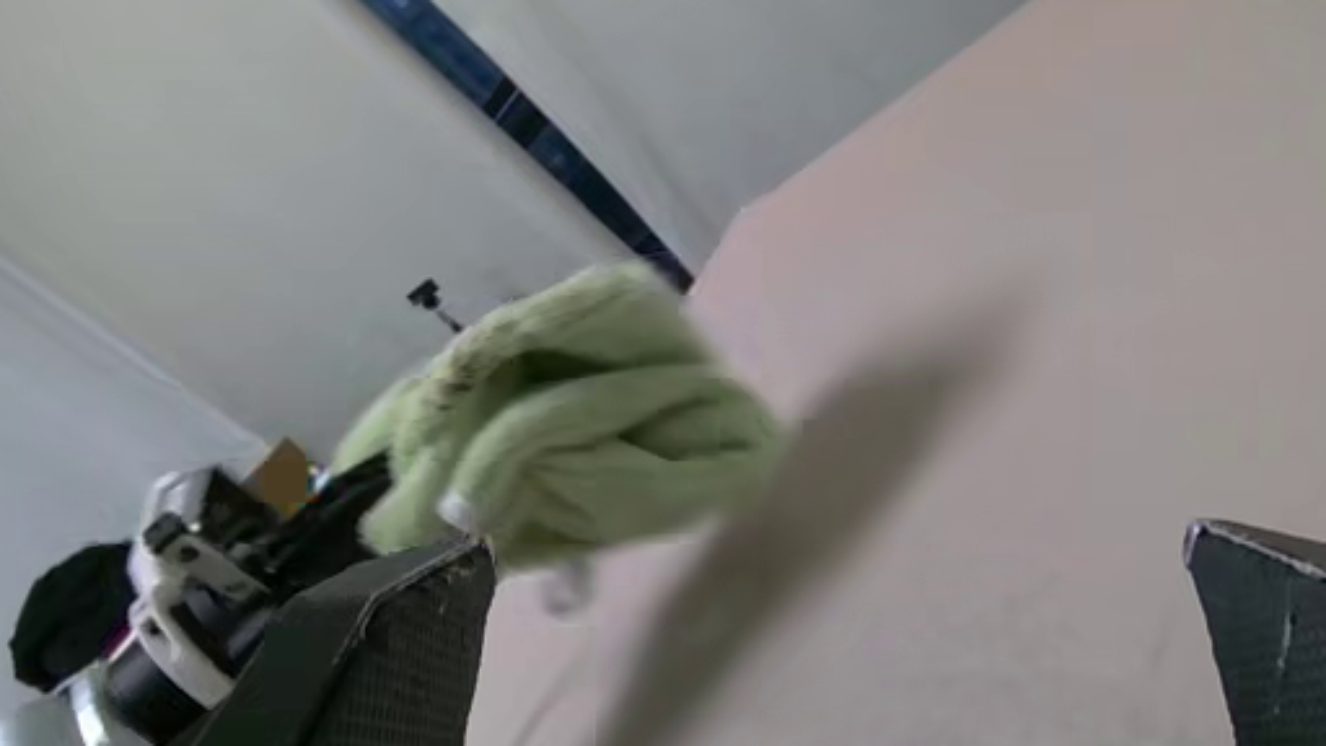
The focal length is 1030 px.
Operator: Is the green terry more than 2 inches in width?
(A) No
(B) Yes
Robot: (B) Yes
Operator: In the real world, how long is the green terry?
(A) 0.5 inches
(B) 1.1 inches
(C) 5.0 inches
(D) 2.4 inches
Robot: (C) 5.0 inches
